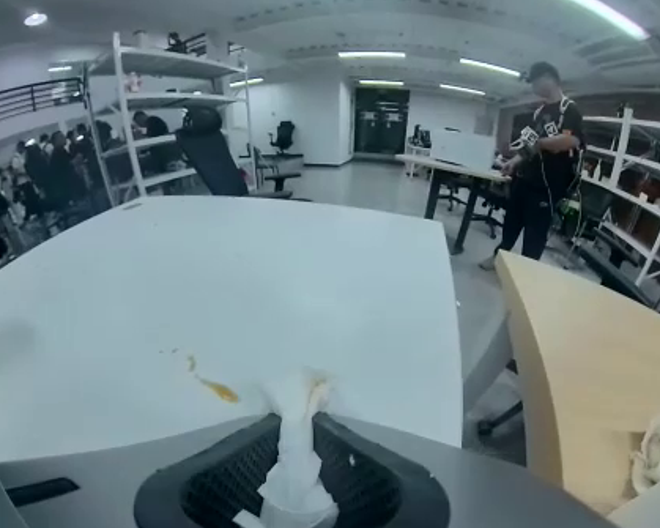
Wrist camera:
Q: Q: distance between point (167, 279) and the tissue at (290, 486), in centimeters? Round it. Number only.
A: 22
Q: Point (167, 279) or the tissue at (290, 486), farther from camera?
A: point (167, 279)
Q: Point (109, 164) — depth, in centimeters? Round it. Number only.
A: 179
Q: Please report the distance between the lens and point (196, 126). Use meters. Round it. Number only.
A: 1.04
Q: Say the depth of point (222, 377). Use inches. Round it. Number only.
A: 5
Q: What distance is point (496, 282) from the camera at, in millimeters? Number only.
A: 1726
